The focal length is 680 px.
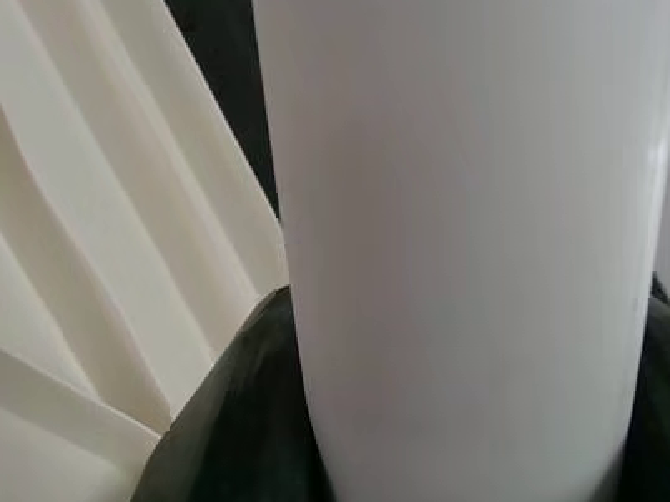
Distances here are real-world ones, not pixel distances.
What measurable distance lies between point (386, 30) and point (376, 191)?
0.012 meters

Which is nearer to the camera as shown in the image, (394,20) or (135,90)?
(394,20)

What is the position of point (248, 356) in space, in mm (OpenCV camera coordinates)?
(-9, 11, 69)

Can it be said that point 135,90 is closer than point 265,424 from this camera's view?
No

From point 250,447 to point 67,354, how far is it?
211mm

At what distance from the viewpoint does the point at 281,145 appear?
0.197 feet

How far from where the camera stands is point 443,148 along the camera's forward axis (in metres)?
0.052

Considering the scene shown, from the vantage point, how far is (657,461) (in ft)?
0.188

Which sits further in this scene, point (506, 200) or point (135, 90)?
point (135, 90)

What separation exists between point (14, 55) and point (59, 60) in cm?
2.1

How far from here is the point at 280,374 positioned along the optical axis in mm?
66

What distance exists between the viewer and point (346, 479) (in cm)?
6.3

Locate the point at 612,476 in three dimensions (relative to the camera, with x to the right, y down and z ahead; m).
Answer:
(0.026, 0.021, 0.061)

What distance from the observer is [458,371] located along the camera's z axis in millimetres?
55

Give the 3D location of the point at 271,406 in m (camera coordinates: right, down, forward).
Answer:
(-0.006, 0.014, 0.063)

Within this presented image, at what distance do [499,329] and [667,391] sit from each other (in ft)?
0.064

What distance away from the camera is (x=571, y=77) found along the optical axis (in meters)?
0.051

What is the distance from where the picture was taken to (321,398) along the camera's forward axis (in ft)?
0.205

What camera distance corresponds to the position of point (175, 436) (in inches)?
2.57

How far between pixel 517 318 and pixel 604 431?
0.60 inches
